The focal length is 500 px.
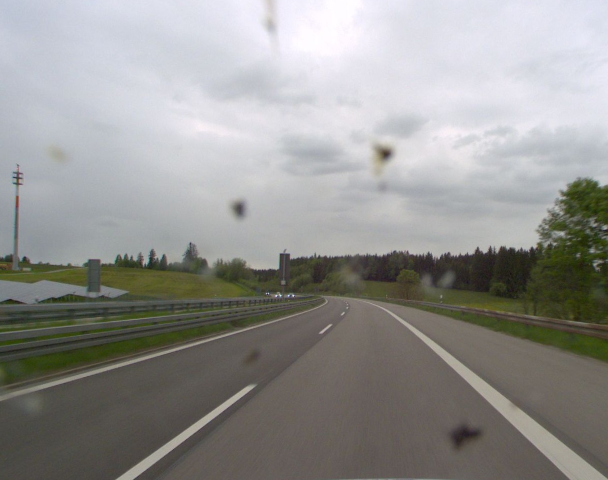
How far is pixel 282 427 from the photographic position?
5.61m

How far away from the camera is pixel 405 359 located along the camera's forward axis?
11.0m

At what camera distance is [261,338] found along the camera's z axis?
18.5m

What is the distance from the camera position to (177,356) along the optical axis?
44.2 feet

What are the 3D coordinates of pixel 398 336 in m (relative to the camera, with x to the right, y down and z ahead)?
(3.37, 3.36, 17.02)

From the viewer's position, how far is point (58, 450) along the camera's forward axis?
5.33 metres

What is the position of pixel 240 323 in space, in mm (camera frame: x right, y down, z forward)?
(-3130, 4303, 26201)

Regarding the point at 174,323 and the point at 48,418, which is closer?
the point at 48,418

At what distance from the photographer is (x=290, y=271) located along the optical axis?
5082 centimetres

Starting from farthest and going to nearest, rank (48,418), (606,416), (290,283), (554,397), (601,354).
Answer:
(290,283) > (601,354) > (48,418) > (554,397) > (606,416)

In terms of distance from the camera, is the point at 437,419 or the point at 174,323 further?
the point at 174,323

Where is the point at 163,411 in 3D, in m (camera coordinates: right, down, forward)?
(-1.83, 2.28, 6.77)

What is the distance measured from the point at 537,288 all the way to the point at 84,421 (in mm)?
31051

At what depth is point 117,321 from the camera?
1733 cm

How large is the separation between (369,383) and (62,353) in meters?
7.02

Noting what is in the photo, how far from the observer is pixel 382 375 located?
29.3 feet

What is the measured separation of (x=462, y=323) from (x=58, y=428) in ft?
66.5

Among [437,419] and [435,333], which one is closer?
[437,419]

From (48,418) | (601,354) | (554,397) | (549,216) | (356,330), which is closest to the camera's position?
(554,397)

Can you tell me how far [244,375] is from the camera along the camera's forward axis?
31.7ft

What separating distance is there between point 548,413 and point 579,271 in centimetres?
2063

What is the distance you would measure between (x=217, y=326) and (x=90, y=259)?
35855 millimetres

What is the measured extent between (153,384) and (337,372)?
335cm
